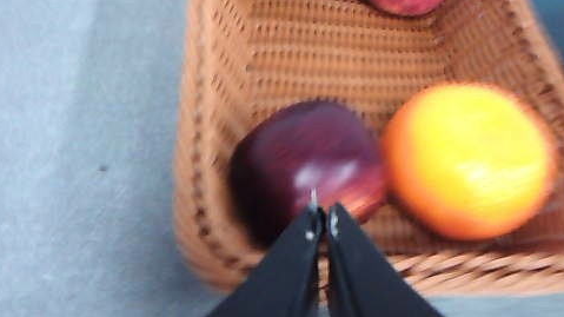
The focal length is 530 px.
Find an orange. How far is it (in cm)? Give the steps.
Pixel: (471, 157)
Edges: (457, 84), (485, 237)
Apparent size = √((485 - 457)² + (237 - 84)²) = 156 px
Physical size ≈ 7.3 cm
Depth = focal length × physical size / apparent size = 530 × 7.3 / 156 = 24.8 cm
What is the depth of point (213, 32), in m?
0.264
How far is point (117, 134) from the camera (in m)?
0.282
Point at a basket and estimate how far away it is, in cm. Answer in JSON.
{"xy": [264, 51], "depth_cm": 32.4}
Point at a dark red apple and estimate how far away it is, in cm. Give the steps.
Pixel: (314, 145)
Edges: (231, 185), (379, 149)
Apparent size = √((379 - 231)² + (185 - 149)²) = 152 px
Physical size ≈ 6.5 cm
Depth = focal length × physical size / apparent size = 530 × 6.5 / 152 = 22.7 cm
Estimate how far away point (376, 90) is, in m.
0.325
